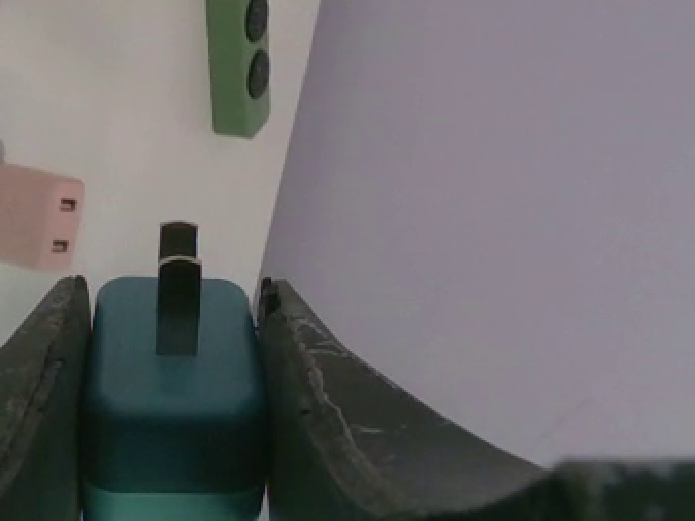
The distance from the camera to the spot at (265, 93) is 668 mm.
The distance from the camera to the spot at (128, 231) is 567 mm.
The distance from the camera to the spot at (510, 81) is 847 mm.
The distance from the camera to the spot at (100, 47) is 482 mm.
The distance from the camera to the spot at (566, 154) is 832 mm.
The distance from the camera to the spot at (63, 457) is 87 mm.
